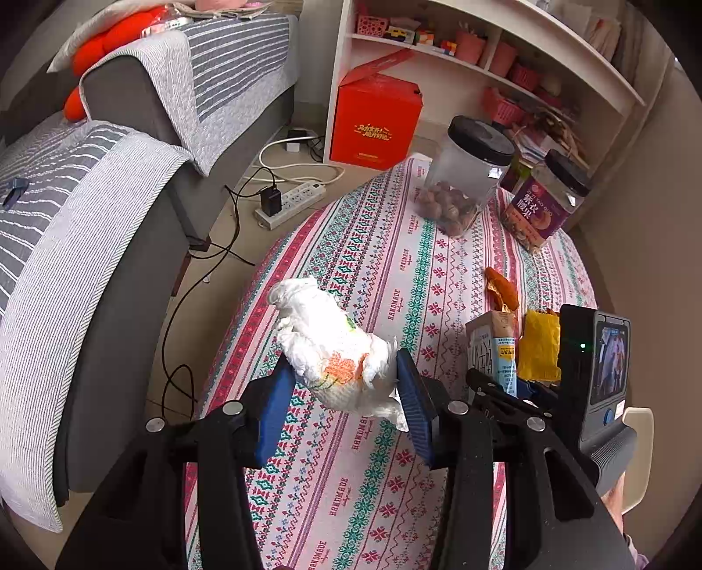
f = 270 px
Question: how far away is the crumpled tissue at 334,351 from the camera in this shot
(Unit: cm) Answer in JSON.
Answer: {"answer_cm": 10.3}

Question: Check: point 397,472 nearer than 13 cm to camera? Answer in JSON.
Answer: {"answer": false}

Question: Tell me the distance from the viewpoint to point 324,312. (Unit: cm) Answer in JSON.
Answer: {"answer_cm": 10.8}

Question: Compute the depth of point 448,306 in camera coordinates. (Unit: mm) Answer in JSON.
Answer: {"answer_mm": 310}

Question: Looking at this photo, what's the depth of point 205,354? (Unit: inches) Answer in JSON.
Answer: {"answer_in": 19.5}

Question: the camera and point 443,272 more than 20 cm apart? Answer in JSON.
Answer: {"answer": true}

